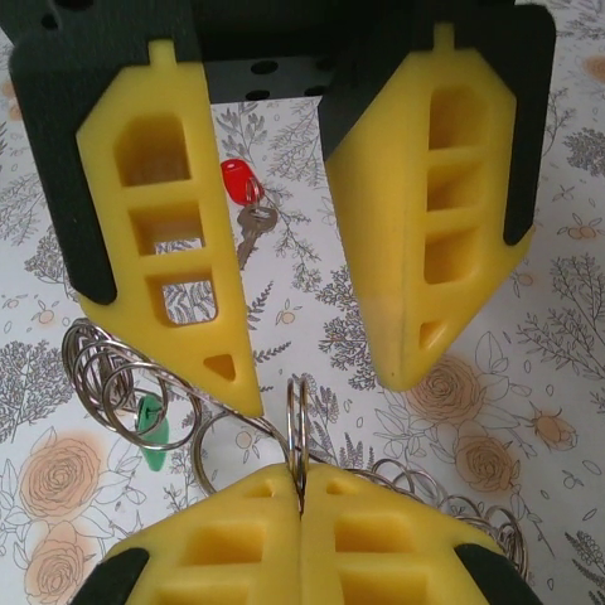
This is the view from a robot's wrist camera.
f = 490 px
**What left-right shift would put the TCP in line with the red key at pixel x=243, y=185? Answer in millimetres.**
left: 33 millimetres

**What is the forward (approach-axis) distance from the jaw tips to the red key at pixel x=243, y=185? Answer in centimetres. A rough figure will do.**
27 centimetres

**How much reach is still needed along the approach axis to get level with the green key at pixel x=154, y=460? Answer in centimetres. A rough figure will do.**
11 centimetres

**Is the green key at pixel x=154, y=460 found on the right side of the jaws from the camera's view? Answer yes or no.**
no

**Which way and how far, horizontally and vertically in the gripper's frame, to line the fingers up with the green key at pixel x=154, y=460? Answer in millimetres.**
left: 68 millimetres, down: 99 millimetres

